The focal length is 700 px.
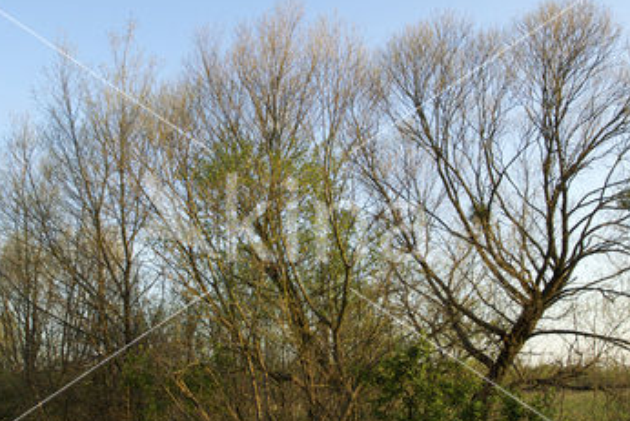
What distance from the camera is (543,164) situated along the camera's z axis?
19113mm

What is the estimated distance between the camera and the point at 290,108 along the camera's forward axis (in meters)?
12.2

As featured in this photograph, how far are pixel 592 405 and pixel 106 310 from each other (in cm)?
1167

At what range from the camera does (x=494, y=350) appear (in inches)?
630

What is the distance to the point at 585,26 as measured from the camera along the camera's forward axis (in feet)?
62.1

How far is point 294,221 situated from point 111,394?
919 cm

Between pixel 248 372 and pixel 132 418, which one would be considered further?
pixel 132 418

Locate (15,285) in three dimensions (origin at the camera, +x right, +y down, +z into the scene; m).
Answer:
(-10.12, 2.52, 23.17)

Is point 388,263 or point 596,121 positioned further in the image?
point 596,121

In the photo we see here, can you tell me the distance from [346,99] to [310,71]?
0.86 m

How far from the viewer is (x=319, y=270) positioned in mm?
11636

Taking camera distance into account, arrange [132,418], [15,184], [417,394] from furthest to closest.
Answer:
[15,184], [132,418], [417,394]

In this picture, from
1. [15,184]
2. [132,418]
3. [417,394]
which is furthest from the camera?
[15,184]

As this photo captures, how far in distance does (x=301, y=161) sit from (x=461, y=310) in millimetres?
5210

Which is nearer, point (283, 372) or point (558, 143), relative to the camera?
point (283, 372)

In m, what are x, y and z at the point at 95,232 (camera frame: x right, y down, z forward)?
(-5.79, 0.58, 18.22)

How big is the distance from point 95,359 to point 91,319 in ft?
3.88

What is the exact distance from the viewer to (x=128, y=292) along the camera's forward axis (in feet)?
57.2

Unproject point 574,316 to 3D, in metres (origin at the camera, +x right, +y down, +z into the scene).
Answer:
(6.46, 2.64, 17.79)

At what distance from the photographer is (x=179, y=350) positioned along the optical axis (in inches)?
507

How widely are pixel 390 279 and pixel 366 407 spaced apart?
2171 mm

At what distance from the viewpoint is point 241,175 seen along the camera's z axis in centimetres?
1127

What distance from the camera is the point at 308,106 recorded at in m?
12.4
